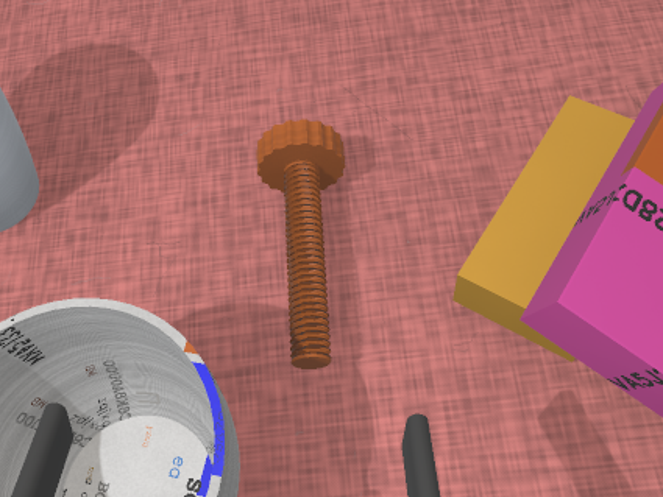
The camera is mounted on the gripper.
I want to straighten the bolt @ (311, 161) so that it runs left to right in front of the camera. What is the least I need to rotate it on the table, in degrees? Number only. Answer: 86
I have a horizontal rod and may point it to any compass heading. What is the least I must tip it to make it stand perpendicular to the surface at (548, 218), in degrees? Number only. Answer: 90
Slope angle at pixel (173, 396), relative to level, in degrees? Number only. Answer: 67
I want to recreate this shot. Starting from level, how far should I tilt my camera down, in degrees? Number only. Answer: 61
